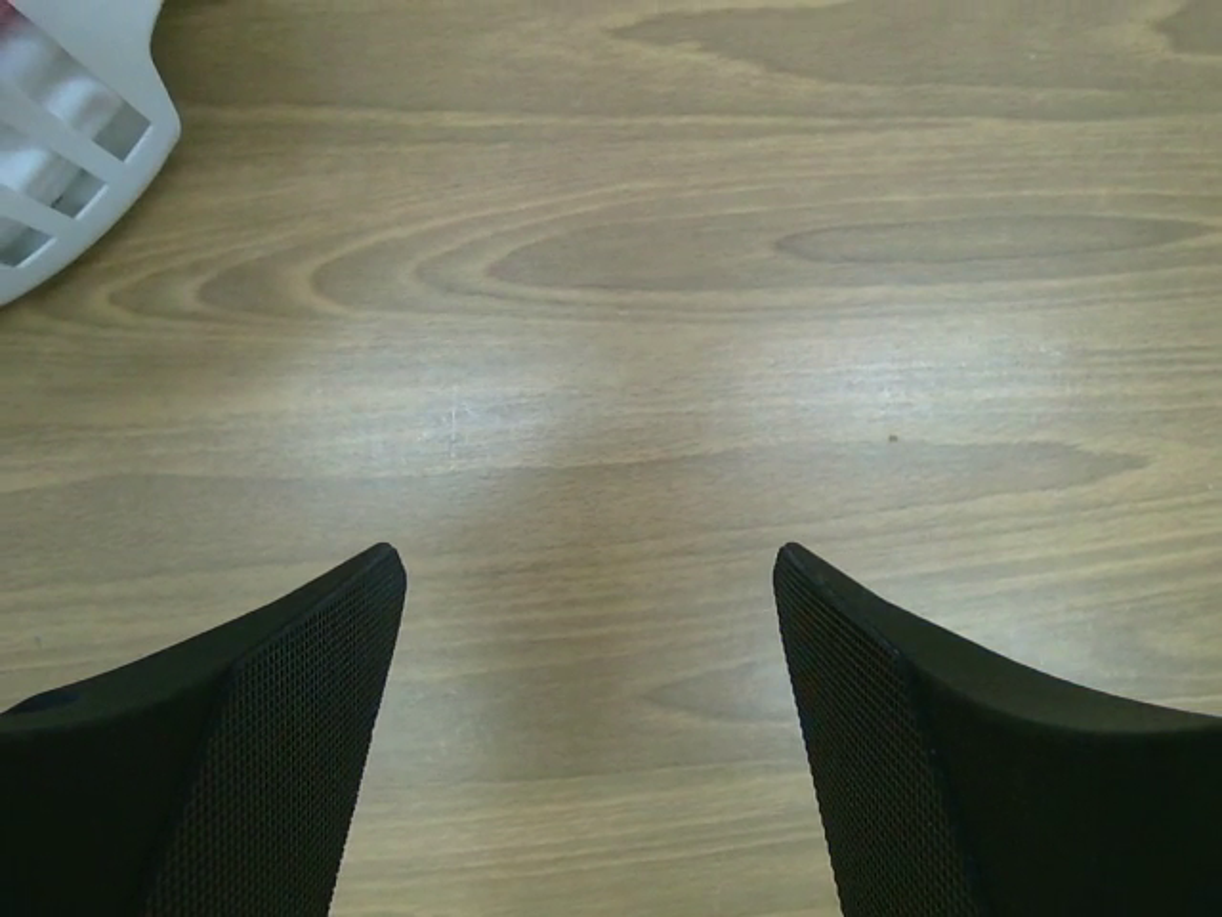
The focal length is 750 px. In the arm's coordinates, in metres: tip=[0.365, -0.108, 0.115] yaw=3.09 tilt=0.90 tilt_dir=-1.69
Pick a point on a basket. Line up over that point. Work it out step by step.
Basket: at (58, 155)
Where the gripper would land: (572, 532)
Gap right in the picture ≈ -0.131 m
Gap up in the picture ≈ 0.098 m
Picture right, in the arm's axes = (cos(yaw), sin(yaw)) = (cos(3.09), sin(3.09)) = (-0.999, 0.052)
Picture up, in the arm's axes = (-sin(yaw), cos(yaw)) = (-0.052, -0.999)
Move = gap right × picture right + gap up × picture up = -0.131 × (-0.999, 0.052) + 0.098 × (-0.052, -0.999) = (0.126, -0.105) m
New position = tip + move = (0.365, -0.108) + (0.126, -0.105) = (0.491, -0.213) m
Length of the move = √(0.126² + (-0.105)²) = 0.164 m
Lined up to begin with (within 0.02 m)? 0.164 ≥ 0.02, so no
